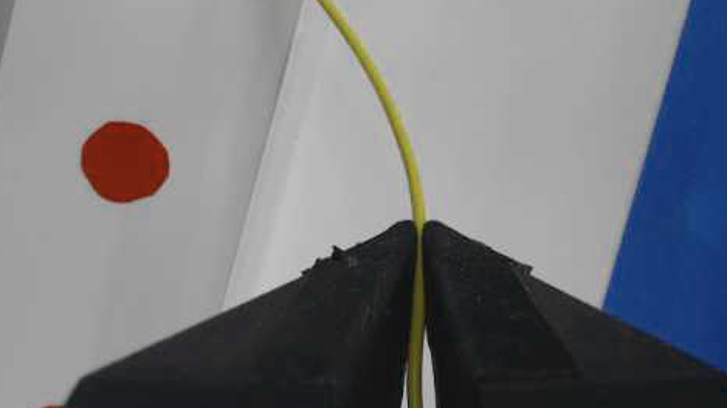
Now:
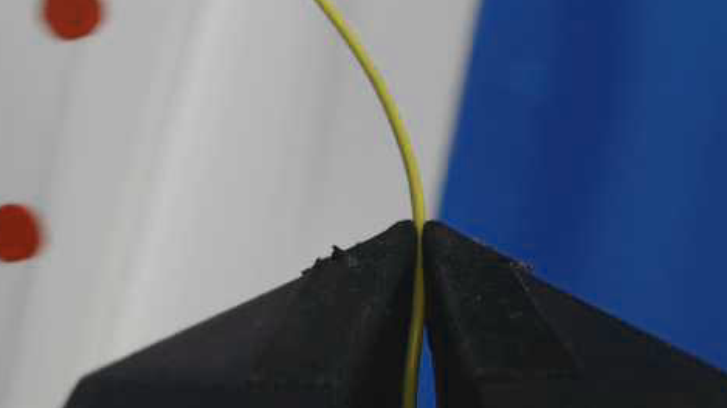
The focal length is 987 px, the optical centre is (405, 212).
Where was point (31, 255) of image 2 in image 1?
out of view
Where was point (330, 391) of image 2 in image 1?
on the gripper
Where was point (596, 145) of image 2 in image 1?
out of view
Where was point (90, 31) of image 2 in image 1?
[155, 191]
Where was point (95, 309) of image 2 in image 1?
out of view
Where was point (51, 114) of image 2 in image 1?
[105, 297]
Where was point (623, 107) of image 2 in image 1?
out of view
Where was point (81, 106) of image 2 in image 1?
[142, 288]
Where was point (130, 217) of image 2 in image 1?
out of view
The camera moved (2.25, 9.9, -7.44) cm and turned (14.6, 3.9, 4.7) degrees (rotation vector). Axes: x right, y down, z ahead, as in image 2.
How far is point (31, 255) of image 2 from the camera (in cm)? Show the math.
Same point in image 1: out of view, so can't triangulate
Depth by eye ~ 25.6 cm
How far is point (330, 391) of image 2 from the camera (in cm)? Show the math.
Same point in image 1: it moves with the camera, so can't triangulate
Depth by eye ~ 7.5 cm
